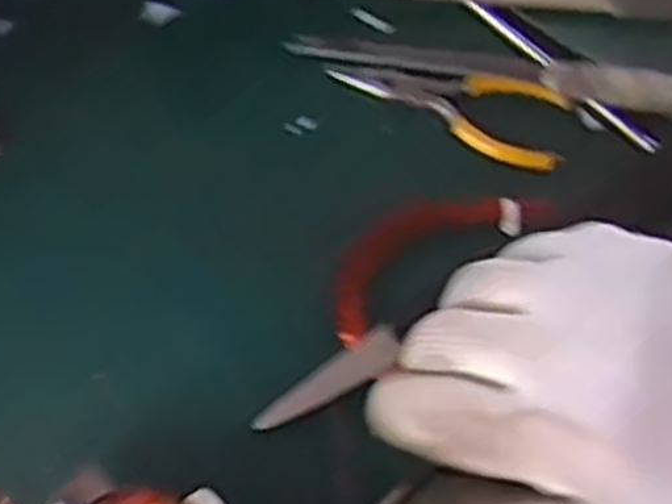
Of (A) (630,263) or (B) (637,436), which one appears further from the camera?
(A) (630,263)

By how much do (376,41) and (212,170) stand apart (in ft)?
0.37

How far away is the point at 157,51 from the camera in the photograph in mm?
543

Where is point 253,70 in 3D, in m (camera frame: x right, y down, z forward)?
(-0.045, -0.099, 0.536)

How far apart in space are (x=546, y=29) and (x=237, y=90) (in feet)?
0.55

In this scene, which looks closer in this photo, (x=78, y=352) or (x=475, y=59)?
(x=78, y=352)

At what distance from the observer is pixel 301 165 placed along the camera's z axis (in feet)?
1.69

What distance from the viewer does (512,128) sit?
1.705 feet

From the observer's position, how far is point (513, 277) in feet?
0.99

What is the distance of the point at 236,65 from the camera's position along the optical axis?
54.0 cm

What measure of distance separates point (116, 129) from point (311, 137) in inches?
4.31

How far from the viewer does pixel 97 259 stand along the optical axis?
19.90 inches

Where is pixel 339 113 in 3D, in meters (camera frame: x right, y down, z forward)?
(0.001, -0.072, 0.519)

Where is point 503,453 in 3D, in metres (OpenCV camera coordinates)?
(0.045, 0.055, 0.274)

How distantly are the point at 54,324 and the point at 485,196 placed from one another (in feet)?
0.74

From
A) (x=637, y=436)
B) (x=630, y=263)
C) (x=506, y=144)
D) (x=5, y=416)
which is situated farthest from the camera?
(x=506, y=144)

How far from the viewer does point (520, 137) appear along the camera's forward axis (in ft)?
1.70

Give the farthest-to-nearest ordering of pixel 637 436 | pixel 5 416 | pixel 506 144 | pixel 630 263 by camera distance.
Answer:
pixel 506 144 > pixel 5 416 > pixel 630 263 > pixel 637 436

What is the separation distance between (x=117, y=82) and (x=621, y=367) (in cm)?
35.4

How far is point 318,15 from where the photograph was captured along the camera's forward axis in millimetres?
542

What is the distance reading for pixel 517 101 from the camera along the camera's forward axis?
52.6 centimetres
